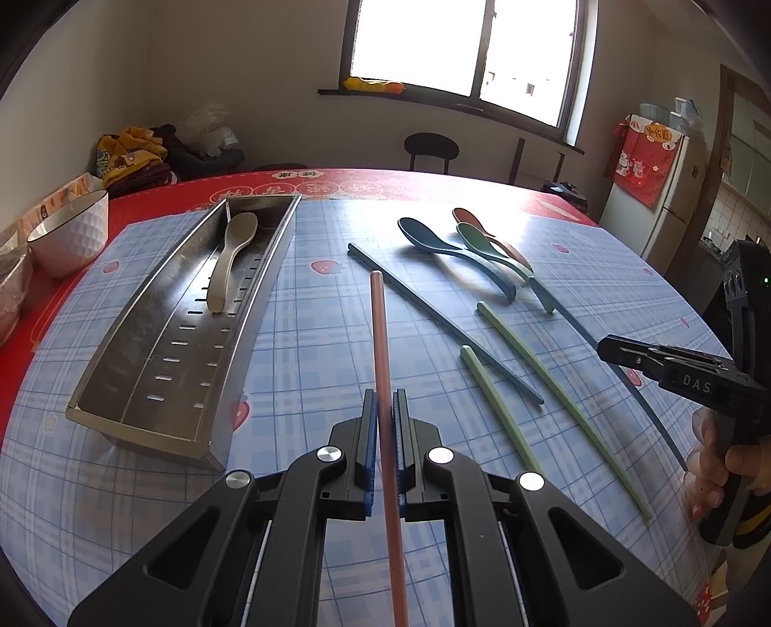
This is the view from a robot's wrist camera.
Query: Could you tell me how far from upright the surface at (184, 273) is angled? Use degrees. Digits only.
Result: 1
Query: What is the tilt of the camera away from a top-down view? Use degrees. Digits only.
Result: 50
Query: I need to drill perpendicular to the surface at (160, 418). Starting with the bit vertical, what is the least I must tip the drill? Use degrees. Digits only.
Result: 1
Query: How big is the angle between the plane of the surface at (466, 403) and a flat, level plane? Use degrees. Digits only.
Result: 0
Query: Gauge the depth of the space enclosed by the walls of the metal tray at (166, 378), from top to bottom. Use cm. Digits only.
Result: 4.0
